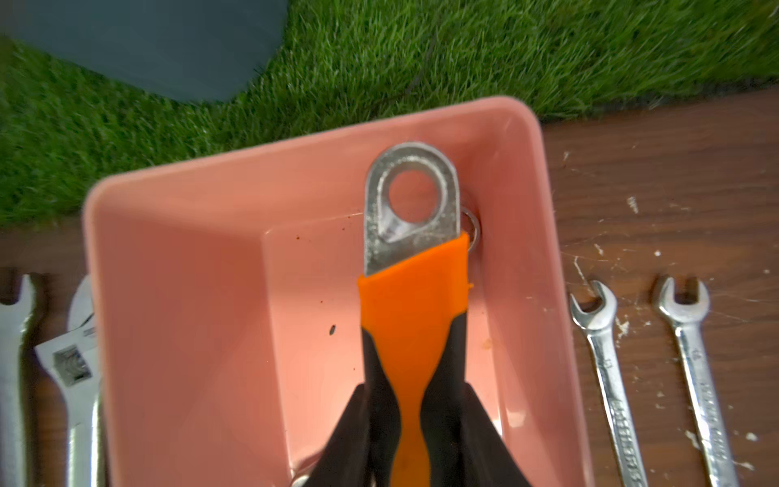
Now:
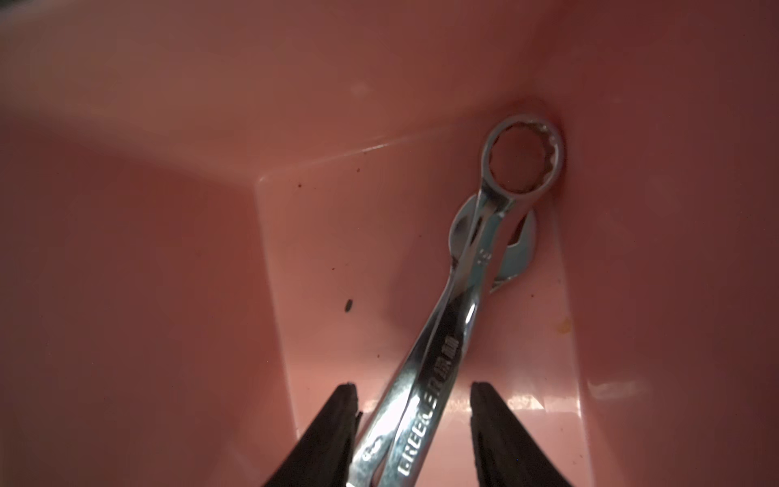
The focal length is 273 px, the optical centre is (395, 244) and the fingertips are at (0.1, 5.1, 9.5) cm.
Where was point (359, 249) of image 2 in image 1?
[342, 286]
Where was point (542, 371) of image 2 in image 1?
[473, 378]
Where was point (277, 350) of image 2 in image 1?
[272, 367]
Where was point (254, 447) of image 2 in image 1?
[257, 458]
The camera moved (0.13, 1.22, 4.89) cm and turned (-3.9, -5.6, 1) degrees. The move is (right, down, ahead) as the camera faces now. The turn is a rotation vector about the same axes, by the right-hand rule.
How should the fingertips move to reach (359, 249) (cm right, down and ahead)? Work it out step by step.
Same point in image 1: (342, 286)
Lens distortion: small, but non-square pixels can throw off triangulation
Depth by eye: about 13.7 cm
Right of the camera = (x - centre x) * depth / focal length = (359 - 395) * 13.7 / 273 = -1.8 cm
Down from the camera = (y - centre y) * depth / focal length = (249 - 244) * 13.7 / 273 = 0.3 cm
Offset = (right, down, depth) - fingertips = (-1.8, 0.3, 13.7) - (0.1, 5.1, 9.5) = (-1.9, -4.8, 4.2) cm
Would closing now pinch that exact spot? no
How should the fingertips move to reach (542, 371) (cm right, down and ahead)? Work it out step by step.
Same point in image 1: (473, 378)
Lens distortion: small
Corrected for the turn = (473, 378) rotated by (3.9, 5.6, -1) degrees = (502, 358)
Disparity in x = 502 - 542 = -40 px
Pixels from centre = 502 - 395 = 107 px
Depth = (focal length * move right - pixels from centre * move ahead) / disparity = (273 * 0.13 - 107 * 4.89) / (-40) = (35.49 - 523.23) / (-40) = -487.74 / (-40) = 12.2 cm
Right of the camera: about 6.5 cm
Down from the camera: about 5.3 cm
Offset = (right, down, depth) - fingertips = (6.5, 5.3, 12.2) - (0.1, 5.1, 9.5) = (6.4, 0.2, 2.7) cm
Would closing now pinch that exact spot? no
